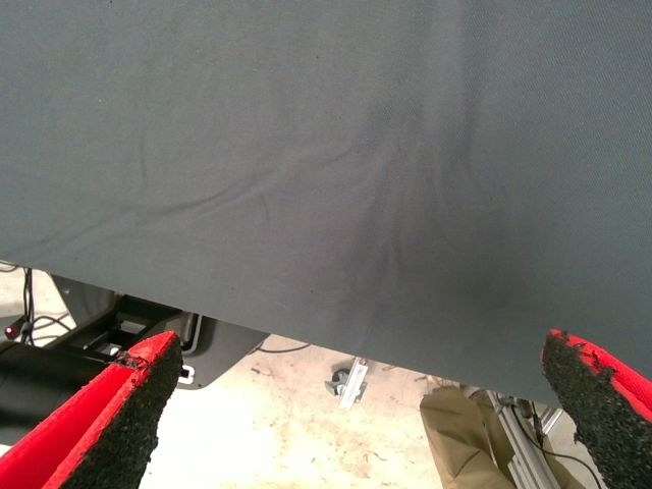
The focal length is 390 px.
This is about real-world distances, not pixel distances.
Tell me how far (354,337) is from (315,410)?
4.073ft

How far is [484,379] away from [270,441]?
4.523 feet

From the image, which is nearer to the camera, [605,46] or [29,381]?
[605,46]

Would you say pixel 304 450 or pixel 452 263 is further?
pixel 304 450

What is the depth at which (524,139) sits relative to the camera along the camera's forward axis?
0.236 meters

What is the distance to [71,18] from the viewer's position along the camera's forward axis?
21.6 cm

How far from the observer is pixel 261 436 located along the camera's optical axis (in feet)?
4.784

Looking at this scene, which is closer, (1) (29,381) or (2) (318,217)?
(2) (318,217)

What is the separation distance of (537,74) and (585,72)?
2.7 cm

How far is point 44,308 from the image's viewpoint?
1.258 meters

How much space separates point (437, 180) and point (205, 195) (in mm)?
149

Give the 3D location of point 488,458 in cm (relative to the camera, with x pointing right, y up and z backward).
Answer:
(41.0, -57.4, -101.2)

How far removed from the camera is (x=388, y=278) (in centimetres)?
27.3

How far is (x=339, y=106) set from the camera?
0.232m

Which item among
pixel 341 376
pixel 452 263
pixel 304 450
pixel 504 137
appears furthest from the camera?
pixel 304 450

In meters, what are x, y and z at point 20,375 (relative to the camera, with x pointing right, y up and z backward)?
(-0.408, -0.178, -0.508)

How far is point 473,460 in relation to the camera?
3.410ft

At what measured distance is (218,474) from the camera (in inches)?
60.42

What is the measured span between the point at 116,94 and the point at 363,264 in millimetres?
186

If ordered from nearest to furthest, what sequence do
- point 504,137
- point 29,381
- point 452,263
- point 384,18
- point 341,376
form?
point 384,18
point 504,137
point 452,263
point 29,381
point 341,376

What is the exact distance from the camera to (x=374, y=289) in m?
0.277

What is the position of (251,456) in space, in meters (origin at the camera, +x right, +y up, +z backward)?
(-0.311, -0.839, -1.497)

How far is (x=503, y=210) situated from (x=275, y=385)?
1281 mm
